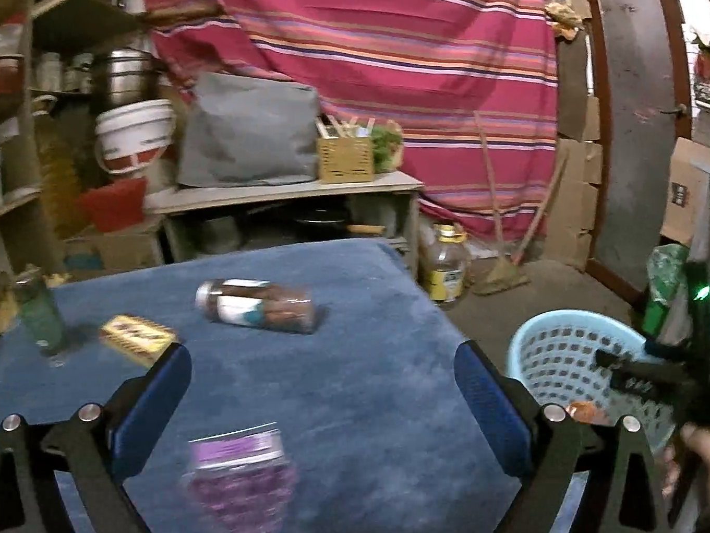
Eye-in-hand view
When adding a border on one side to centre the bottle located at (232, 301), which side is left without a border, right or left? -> Right.
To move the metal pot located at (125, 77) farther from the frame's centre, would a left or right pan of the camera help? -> Right.
